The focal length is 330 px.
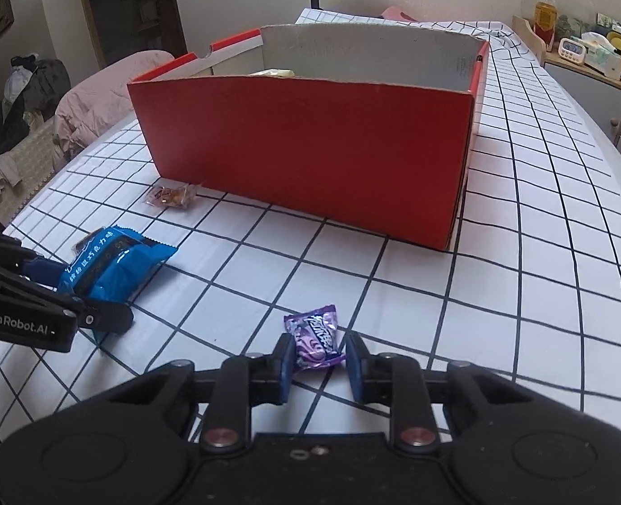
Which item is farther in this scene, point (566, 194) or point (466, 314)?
point (566, 194)

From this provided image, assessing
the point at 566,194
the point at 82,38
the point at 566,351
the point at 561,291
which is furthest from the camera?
the point at 82,38

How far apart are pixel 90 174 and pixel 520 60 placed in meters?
0.869

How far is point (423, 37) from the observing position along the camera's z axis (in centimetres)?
28.6

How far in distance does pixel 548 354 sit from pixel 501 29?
3.069ft

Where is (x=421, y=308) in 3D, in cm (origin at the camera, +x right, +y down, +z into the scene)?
(6.4, 3.2, 18.3)

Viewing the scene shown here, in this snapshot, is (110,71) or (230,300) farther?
(110,71)

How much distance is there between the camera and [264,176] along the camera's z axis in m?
0.244

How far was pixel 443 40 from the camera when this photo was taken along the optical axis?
10.93 inches

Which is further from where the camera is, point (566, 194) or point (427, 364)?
point (566, 194)

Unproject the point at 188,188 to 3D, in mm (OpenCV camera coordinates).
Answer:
(-103, -54, 269)

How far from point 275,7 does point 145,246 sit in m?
1.190

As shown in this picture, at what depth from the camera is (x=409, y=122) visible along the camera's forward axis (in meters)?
0.155

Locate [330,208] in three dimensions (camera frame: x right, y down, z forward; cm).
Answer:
(1.4, -3.1, 23.5)

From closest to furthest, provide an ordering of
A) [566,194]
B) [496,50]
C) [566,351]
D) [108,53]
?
[566,351] → [566,194] → [496,50] → [108,53]

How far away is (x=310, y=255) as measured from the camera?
22.2 centimetres

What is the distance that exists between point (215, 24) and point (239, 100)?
49.61 inches

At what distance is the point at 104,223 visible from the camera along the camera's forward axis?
11.04 inches

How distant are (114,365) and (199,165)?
0.580 feet

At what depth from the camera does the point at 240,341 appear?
18.2 cm

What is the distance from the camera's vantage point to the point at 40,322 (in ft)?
0.351

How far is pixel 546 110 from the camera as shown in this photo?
38.2 centimetres

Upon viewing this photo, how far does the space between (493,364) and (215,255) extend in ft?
0.628
